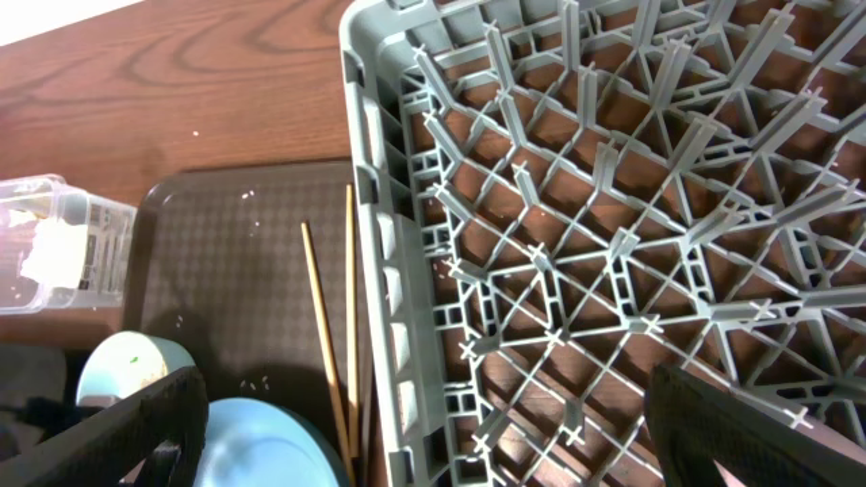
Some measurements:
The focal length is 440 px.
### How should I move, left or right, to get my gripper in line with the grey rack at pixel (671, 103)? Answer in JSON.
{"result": "right"}

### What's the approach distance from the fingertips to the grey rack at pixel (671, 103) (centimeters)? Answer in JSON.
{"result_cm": 27.0}

